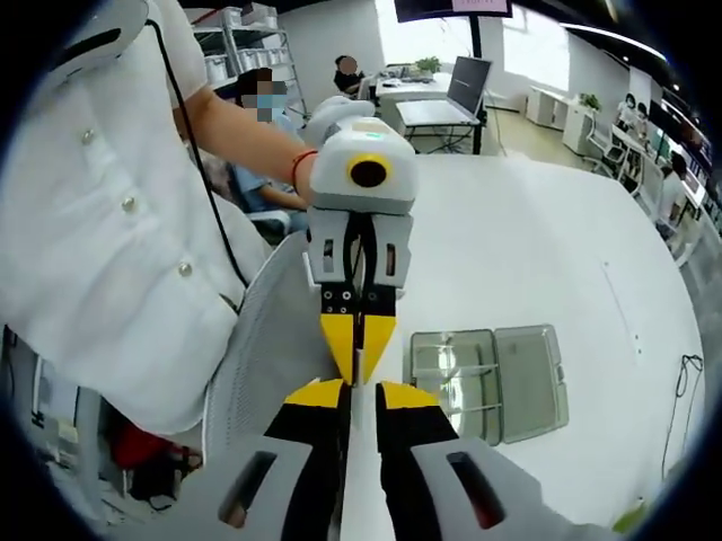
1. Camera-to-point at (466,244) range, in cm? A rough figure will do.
44
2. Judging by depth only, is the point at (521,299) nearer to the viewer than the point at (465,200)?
yes
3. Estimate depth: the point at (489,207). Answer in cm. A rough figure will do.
49
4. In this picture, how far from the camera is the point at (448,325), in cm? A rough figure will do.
35
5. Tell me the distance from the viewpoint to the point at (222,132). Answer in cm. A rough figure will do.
24
